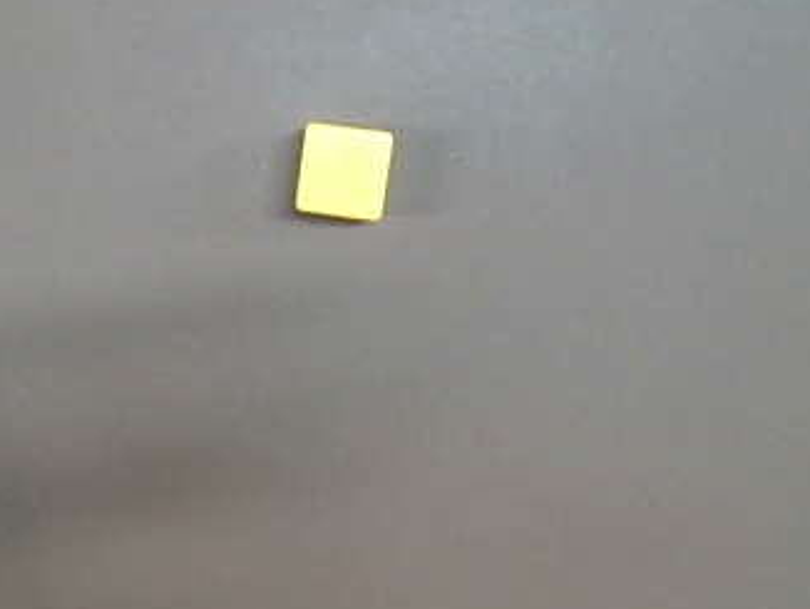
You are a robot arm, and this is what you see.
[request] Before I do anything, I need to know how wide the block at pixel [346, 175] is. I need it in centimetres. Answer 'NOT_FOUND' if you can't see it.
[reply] 5.3 cm
